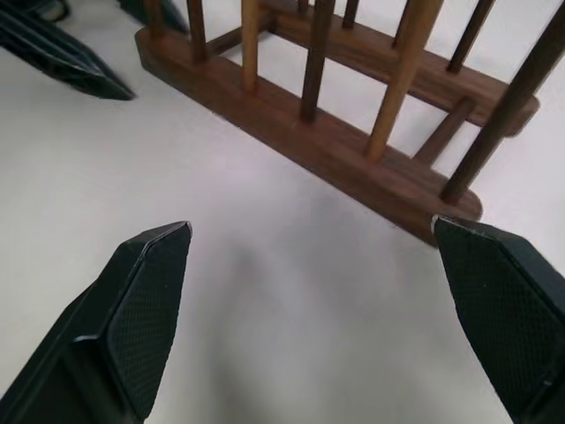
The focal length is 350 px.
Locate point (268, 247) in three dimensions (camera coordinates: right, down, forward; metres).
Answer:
(-0.004, 0.015, 0.149)

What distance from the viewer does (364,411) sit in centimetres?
11.2

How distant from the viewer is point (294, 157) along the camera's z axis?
18.1 centimetres

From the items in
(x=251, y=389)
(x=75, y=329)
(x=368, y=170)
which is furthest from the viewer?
(x=368, y=170)

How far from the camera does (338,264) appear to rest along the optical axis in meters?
0.14

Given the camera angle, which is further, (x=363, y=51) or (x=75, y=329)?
(x=363, y=51)

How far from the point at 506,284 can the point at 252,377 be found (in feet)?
0.27

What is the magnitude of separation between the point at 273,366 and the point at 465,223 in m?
0.08

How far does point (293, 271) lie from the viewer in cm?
14.3

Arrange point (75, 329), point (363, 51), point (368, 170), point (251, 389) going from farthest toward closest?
point (363, 51), point (368, 170), point (251, 389), point (75, 329)

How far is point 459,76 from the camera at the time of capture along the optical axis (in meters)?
0.21

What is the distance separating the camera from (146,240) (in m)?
0.08

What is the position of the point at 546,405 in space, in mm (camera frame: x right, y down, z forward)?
(47, 34, 61)

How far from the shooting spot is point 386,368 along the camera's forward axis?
119mm

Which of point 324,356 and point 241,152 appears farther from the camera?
point 241,152

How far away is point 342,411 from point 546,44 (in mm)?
124

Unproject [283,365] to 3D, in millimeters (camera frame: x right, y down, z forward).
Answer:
(2, 54, 121)

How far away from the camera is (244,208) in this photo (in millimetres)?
162

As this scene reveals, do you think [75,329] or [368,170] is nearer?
[75,329]

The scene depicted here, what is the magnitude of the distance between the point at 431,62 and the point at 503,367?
0.664 ft

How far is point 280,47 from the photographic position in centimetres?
25.3

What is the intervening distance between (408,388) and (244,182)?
110mm
